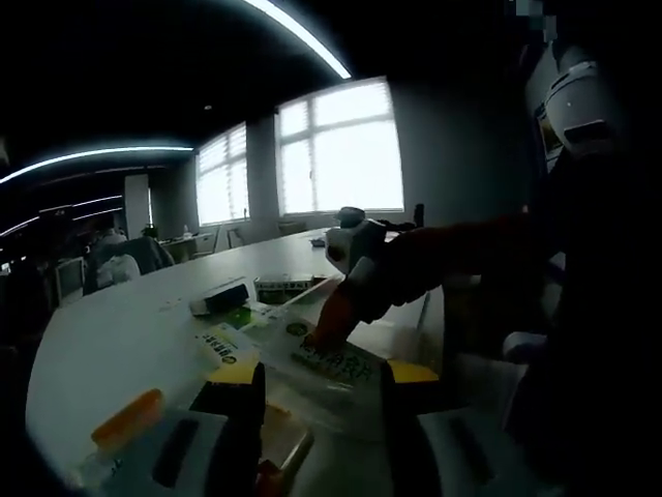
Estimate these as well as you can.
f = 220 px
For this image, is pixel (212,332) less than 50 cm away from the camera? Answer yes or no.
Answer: yes
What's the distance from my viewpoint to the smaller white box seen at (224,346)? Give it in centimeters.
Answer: 25
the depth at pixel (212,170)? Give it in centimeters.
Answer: 364
